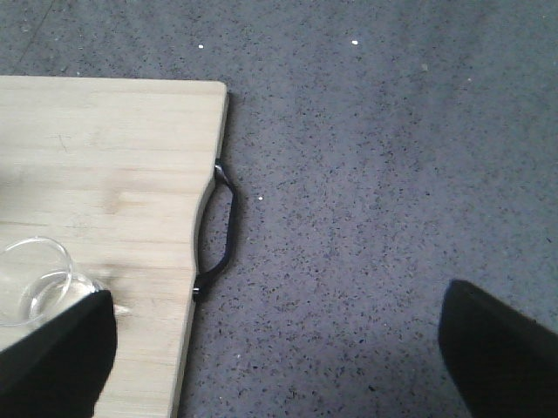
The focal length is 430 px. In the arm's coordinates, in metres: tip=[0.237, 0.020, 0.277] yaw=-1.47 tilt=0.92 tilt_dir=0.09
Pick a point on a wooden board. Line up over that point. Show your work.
Wooden board: pixel (107, 160)
Where the gripper would land: (284, 400)
Offset right in the picture ~ -0.131 m
Offset up in the picture ~ 0.172 m
Picture right, in the arm's axes = (cos(yaw), sin(yaw)) = (cos(-1.47), sin(-1.47)) = (0.101, -0.995)
Picture up, in the arm's axes = (-sin(yaw), cos(yaw)) = (0.995, 0.101)
Move = offset right * picture right + offset up * picture up = -0.131 * (0.101, -0.995) + 0.172 * (0.995, 0.101) = (0.158, 0.148) m
New position = tip + move = (0.237, 0.020) + (0.158, 0.148) = (0.395, 0.168) m
Distance to move = sqrt(0.158**2 + 0.148**2) = 0.216 m
Lined up before the move (within 0.02 m)? 0.216 >= 0.02, so no
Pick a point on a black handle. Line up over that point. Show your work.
Black handle: pixel (204, 279)
Where the gripper would land: (284, 400)
Offset right in the picture ~ -0.051 m
Offset up in the picture ~ 0.073 m
Picture right, in the arm's axes = (cos(yaw), sin(yaw)) = (cos(-1.47), sin(-1.47)) = (0.101, -0.995)
Picture up, in the arm's axes = (-sin(yaw), cos(yaw)) = (0.995, 0.101)
Move = offset right * picture right + offset up * picture up = -0.051 * (0.101, -0.995) + 0.073 * (0.995, 0.101) = (0.067, 0.058) m
New position = tip + move = (0.237, 0.020) + (0.067, 0.058) = (0.304, 0.078) m
Distance to move = sqrt(0.067**2 + 0.058**2) = 0.089 m
Lined up before the move (within 0.02 m)? 0.089 >= 0.02, so no
